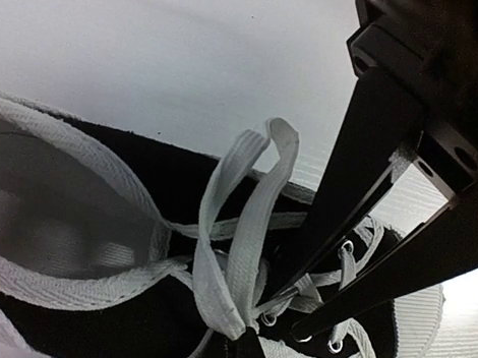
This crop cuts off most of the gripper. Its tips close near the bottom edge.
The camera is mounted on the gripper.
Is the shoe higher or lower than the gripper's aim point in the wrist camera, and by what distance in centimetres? Up 1.8 cm
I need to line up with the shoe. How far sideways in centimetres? Left 5.1 cm
